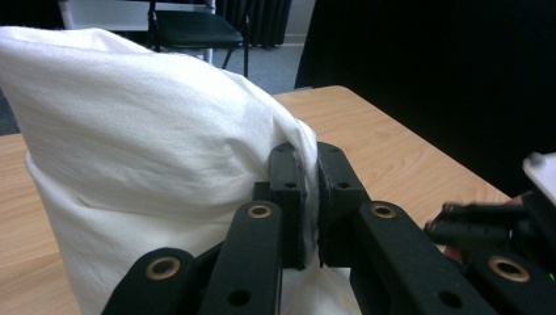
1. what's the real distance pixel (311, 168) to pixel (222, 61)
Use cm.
approximately 206 cm
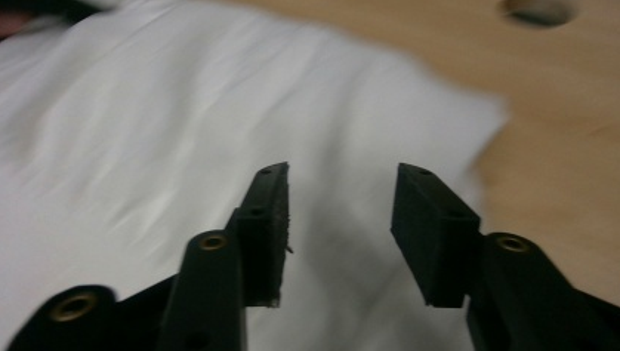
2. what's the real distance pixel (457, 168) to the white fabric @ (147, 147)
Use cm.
approximately 18 cm
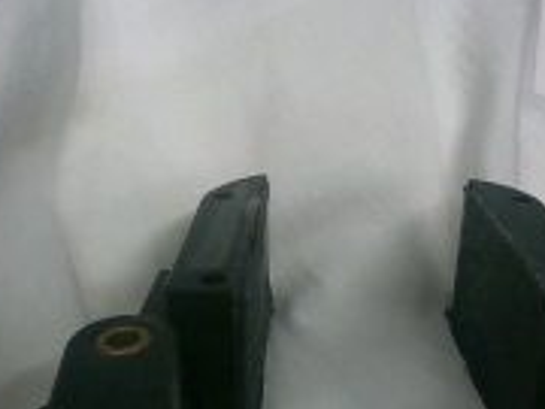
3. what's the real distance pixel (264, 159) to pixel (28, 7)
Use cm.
approximately 5 cm
